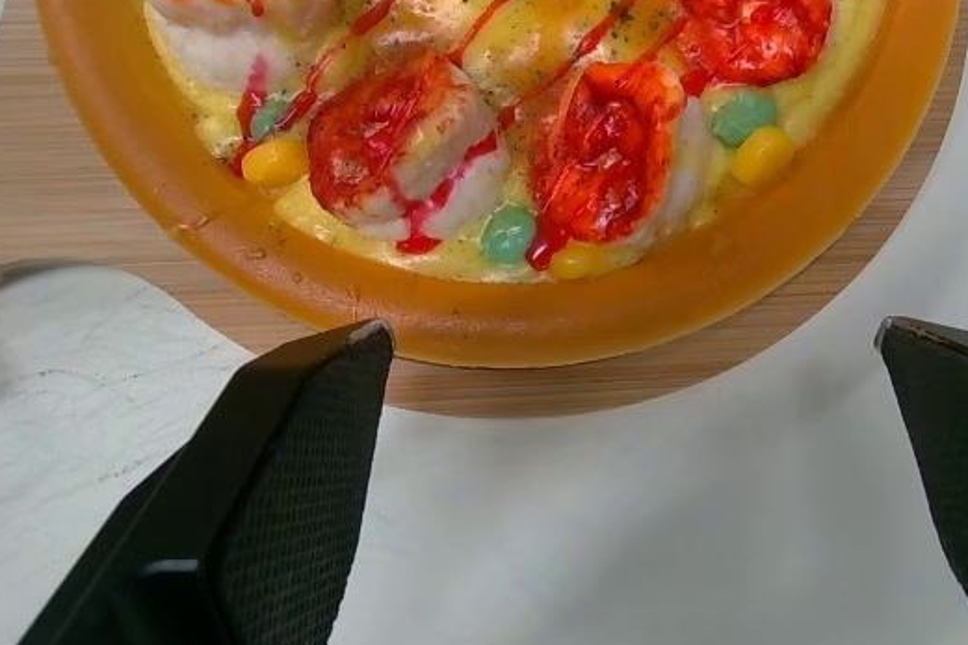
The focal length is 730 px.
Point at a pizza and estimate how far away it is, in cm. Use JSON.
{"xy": [491, 51], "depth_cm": 13.0}
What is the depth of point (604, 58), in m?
0.131
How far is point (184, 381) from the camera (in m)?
0.145
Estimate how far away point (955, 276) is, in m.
0.163
